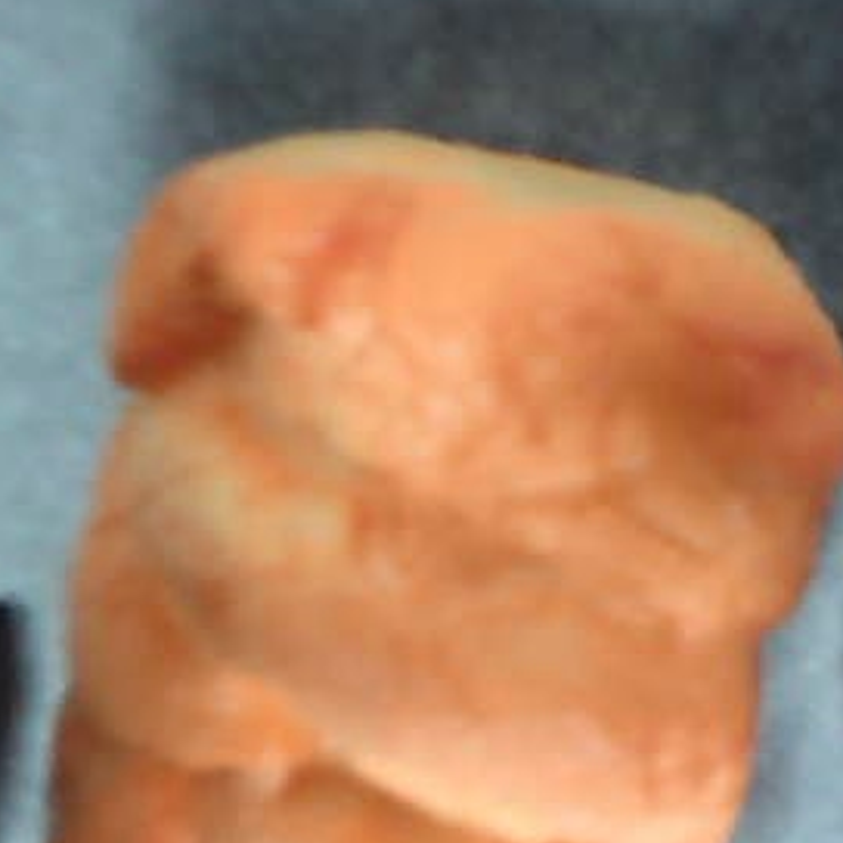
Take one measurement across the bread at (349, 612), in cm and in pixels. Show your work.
Actual span ≈ 4.8 cm
Endpoints: (74, 571), (761, 674)
Apparent span = √((761 - 74)² + (674 - 571)²) = 695 px
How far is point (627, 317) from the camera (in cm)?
8.7
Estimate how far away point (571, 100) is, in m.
0.13
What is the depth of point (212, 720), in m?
0.09
